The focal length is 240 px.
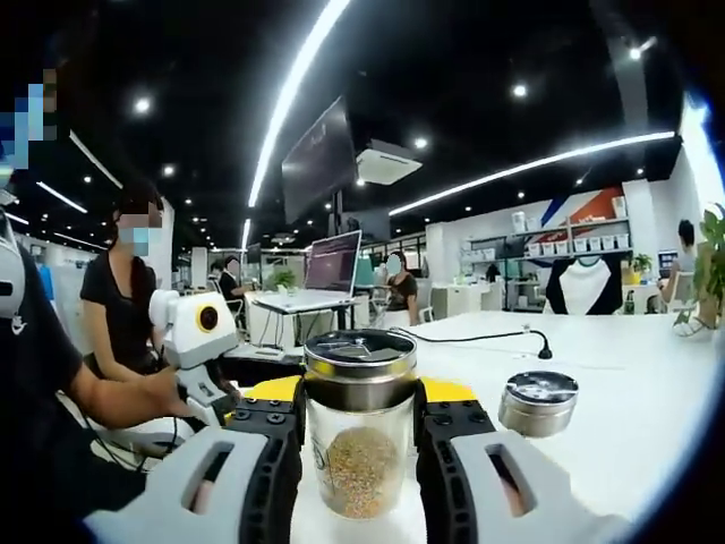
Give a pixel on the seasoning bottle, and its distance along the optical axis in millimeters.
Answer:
(360, 436), 84 millimeters

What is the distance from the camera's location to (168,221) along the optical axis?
3865 millimetres

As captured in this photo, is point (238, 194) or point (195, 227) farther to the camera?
point (195, 227)

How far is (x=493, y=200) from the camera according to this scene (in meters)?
4.745

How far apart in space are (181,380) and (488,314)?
112.5 centimetres

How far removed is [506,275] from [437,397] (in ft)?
12.730

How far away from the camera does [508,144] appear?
109.48 inches

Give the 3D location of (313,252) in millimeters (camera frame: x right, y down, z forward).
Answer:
(-212, -89, 1060)

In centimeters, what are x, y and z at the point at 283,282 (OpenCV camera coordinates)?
(-105.1, 14.8, 316.7)

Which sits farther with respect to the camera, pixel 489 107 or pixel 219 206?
pixel 219 206

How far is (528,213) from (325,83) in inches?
185.15

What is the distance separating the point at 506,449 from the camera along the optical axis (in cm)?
4.4

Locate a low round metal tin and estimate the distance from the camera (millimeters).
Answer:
(539, 402), 87 millimeters

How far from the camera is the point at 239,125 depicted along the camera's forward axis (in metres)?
2.327

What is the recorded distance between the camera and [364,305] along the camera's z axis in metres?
2.327

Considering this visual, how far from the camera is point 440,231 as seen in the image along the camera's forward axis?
18.574 feet

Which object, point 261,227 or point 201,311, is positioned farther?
point 261,227

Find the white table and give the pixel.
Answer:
(634, 385)

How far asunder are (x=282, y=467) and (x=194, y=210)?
6.224m

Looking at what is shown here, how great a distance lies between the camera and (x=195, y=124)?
6.687 ft
